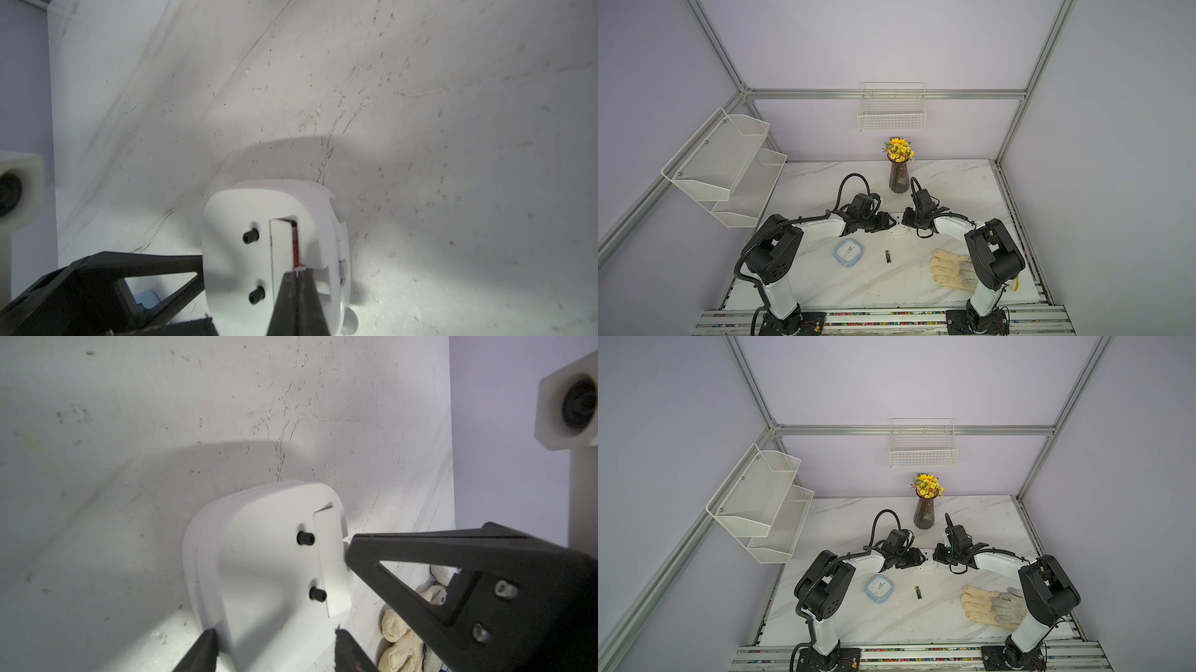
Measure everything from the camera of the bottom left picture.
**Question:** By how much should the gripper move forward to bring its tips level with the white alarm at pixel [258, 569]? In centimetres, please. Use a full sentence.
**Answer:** The along-axis distance from the fingertips to the white alarm at pixel [258, 569] works out to 1.2 centimetres.

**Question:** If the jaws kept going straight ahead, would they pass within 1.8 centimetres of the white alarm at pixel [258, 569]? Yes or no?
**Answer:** no

